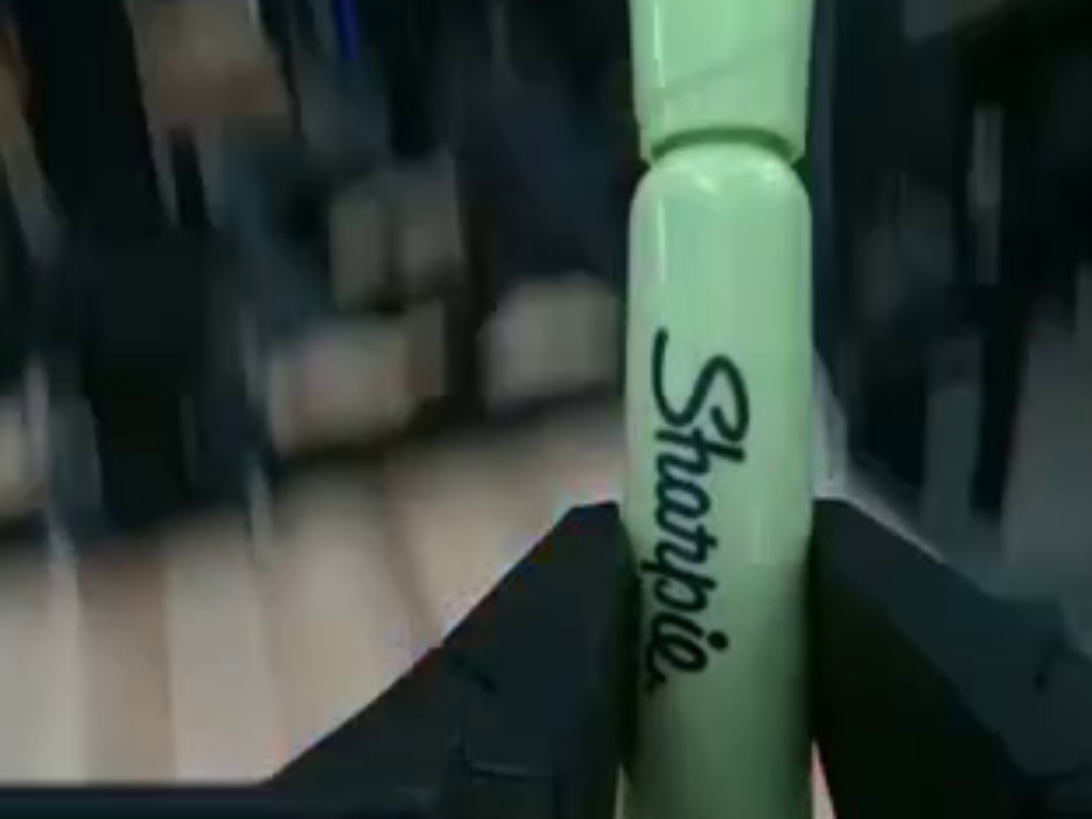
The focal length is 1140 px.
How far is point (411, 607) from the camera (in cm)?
56.6
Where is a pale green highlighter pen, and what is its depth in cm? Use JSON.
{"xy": [715, 320], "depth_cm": 10.0}
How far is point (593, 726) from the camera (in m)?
0.070
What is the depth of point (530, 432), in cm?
71.2
